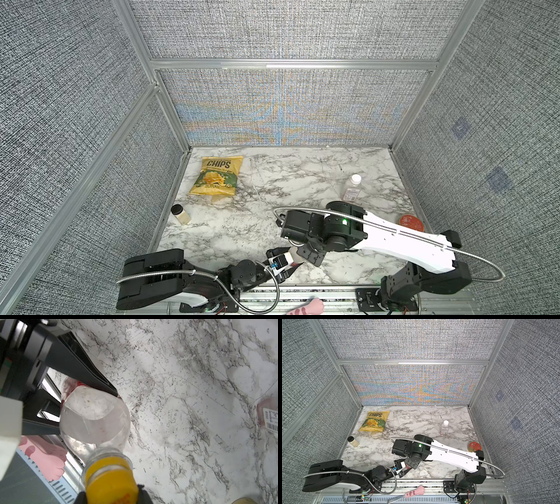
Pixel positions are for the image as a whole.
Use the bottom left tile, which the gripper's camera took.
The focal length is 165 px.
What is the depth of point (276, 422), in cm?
34.2
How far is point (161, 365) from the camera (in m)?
0.319
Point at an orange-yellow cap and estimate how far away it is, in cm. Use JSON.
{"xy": [111, 495], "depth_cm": 7.8}
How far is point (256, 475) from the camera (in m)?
0.423
